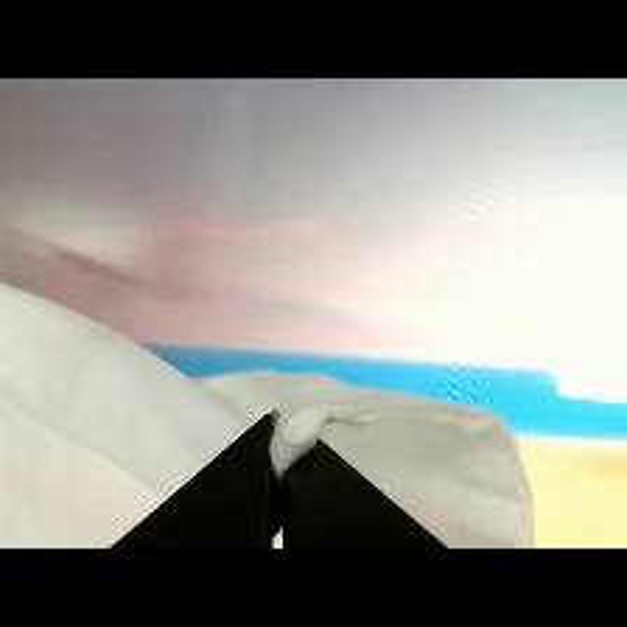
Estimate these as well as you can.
### distance from pixel (x=589, y=326) to pixel (x=620, y=494)?
a: 7.2 centimeters
b: 3.5 centimeters
c: 1.7 centimeters
a: 7.2 centimeters

### Pixel (x=558, y=326) is how far from the camera?
a: 18.6 centimeters
b: 28.7 centimeters
b: 28.7 centimeters

### Estimate the distance between the camera and pixel (x=541, y=348).
a: 50.8 centimeters
b: 157.8 centimeters
c: 89.6 centimeters
d: 28.9 centimeters
d: 28.9 centimeters

### Pixel (x=594, y=365) is how far from the camera?
a: 27.7 centimeters
b: 12.9 centimeters
c: 59.7 centimeters
d: 128.6 centimeters
a: 27.7 centimeters

### How far off is pixel (x=620, y=354) from pixel (x=558, y=326)?
a: 1.6 centimeters
b: 4.6 centimeters
c: 2.7 centimeters
d: 0.9 centimeters
c: 2.7 centimeters

### I want to know how far pixel (x=620, y=494) is from the camera.
a: 26.5 centimeters
b: 14.8 centimeters
a: 26.5 centimeters

